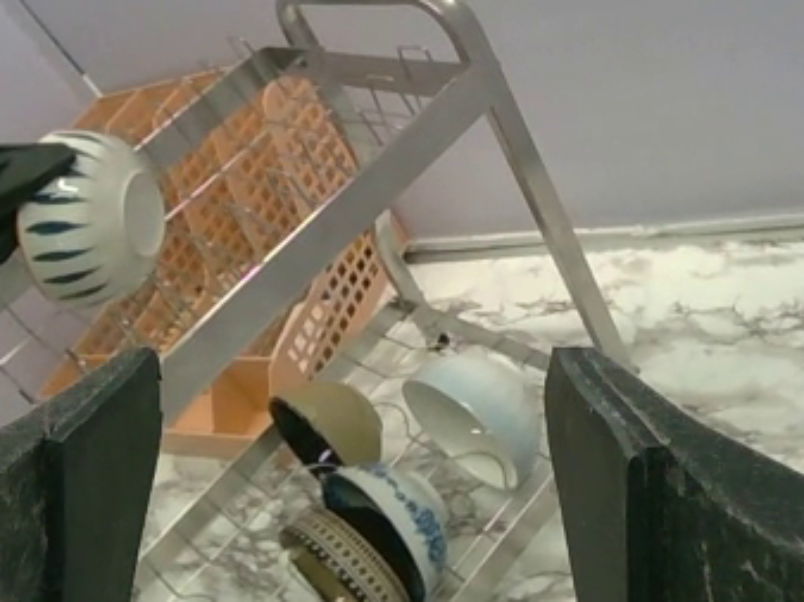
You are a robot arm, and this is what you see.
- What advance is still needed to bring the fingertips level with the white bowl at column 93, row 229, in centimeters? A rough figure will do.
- The along-axis distance from the fingertips to the white bowl at column 93, row 229 works out to 26 centimeters.
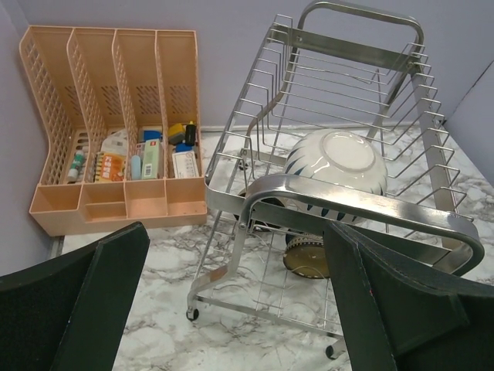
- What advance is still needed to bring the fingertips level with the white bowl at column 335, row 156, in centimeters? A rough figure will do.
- The along-axis distance from the fingertips to the white bowl at column 335, row 156 works out to 13 centimeters.
